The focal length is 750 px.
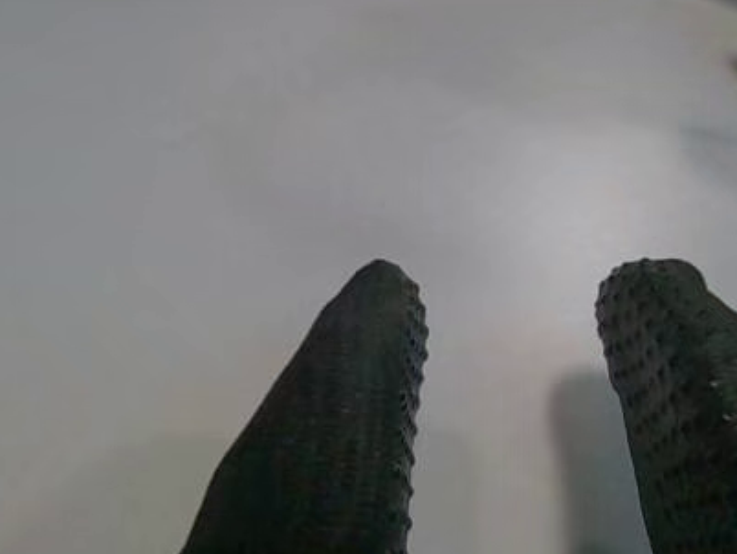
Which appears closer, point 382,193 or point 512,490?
point 512,490

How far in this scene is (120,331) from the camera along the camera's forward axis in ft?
0.525

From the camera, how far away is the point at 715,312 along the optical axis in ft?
0.247

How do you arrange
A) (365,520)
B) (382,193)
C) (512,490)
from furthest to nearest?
1. (382,193)
2. (512,490)
3. (365,520)

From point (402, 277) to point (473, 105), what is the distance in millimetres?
133

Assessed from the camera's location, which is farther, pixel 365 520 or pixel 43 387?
pixel 43 387

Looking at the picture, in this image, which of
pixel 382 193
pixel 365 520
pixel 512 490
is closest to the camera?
pixel 365 520

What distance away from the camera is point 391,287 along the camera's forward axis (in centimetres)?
8.9

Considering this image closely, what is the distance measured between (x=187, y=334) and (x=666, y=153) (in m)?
0.132

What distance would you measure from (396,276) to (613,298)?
5.4cm

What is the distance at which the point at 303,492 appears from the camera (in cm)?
6.3

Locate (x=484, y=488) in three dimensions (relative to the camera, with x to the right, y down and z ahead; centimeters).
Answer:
(1.9, 3.5, 12.3)

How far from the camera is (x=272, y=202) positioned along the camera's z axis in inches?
7.33

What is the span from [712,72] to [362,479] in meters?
0.205

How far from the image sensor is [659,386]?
3.15 inches

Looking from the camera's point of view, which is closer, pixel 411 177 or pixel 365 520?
pixel 365 520

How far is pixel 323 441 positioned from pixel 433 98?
6.47 inches

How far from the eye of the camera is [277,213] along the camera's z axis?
0.184m

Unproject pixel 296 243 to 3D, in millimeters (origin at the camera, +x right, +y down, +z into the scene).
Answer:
(-16, -8, 176)

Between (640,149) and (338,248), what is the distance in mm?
89

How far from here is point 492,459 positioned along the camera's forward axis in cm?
12.6

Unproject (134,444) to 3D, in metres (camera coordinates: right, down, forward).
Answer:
(-0.042, 0.030, 0.141)

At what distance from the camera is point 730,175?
0.187m
